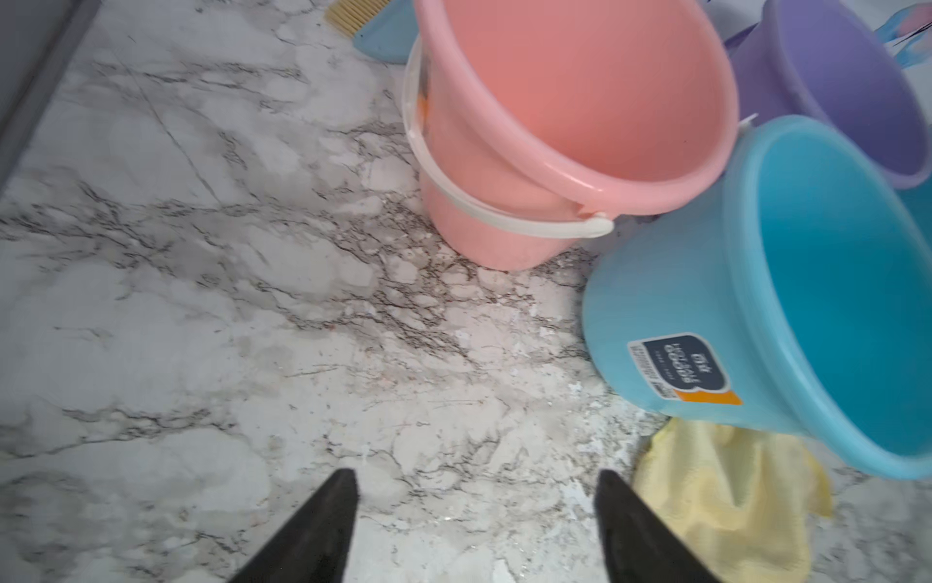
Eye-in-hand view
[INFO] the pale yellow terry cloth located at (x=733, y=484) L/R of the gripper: right
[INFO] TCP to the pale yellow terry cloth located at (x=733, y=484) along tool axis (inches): 5.4
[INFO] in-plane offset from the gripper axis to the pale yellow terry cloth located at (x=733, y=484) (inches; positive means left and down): (-9.8, 7.8)
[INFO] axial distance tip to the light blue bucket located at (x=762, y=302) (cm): 7.7
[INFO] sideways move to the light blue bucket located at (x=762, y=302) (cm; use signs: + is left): -14.1
